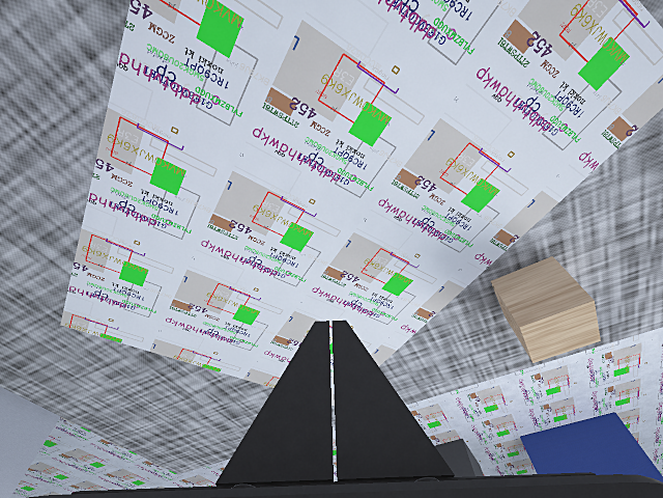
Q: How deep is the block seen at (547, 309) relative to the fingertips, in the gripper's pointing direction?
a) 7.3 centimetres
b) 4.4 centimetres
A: b)
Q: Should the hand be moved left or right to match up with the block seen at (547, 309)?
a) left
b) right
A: b)
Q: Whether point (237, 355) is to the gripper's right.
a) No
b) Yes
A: a)
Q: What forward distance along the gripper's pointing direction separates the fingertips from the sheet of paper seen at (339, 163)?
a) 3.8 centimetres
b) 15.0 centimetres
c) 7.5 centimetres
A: c)
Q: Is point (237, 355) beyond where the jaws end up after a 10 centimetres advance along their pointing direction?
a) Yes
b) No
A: b)
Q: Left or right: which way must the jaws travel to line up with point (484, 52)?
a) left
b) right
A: b)
